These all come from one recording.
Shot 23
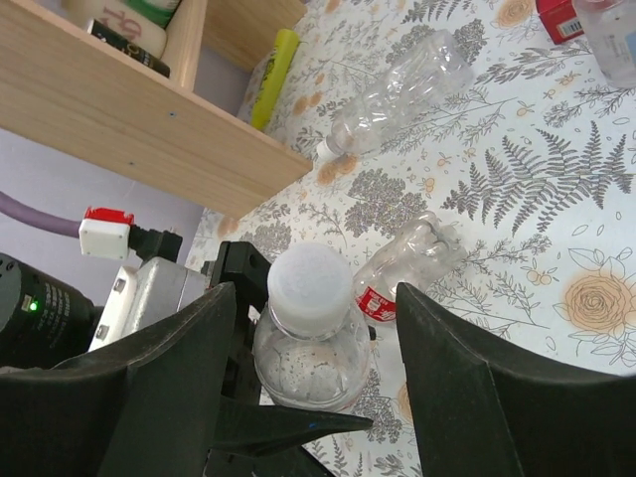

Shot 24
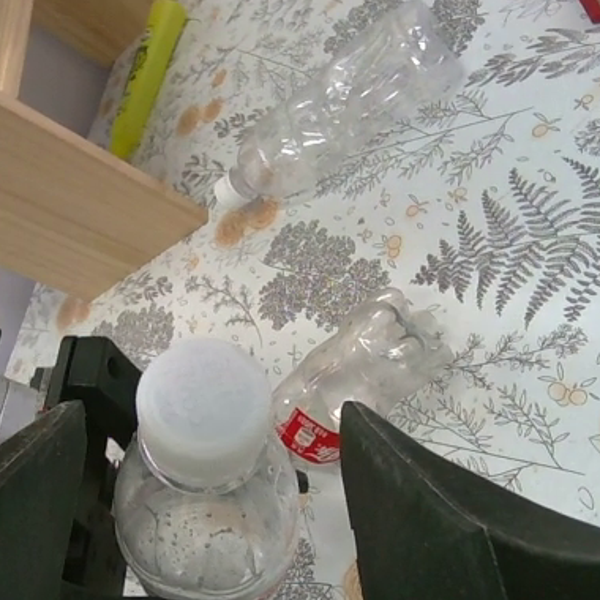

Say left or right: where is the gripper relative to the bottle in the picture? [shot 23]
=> left
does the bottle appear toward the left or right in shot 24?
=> right
